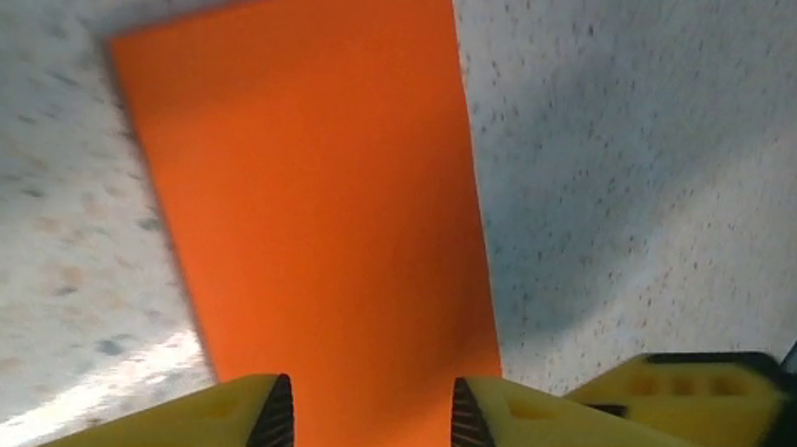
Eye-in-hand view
Depth estimate for the orange paper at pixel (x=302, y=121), please. In inches, please.
Answer: In camera coordinates, the orange paper has a depth of 6.1 inches.
Relative to the hand, does the orange paper fall on the left or right?
Answer: Horizontally, the orange paper is offset from the gripper to the left.
How far is the orange paper from the tool's pointing line, up or down, in the wrist camera image (inches)?
Answer: The up/down move of the end effector in its own frame that lines it up with the orange paper is 0.5 inches up.
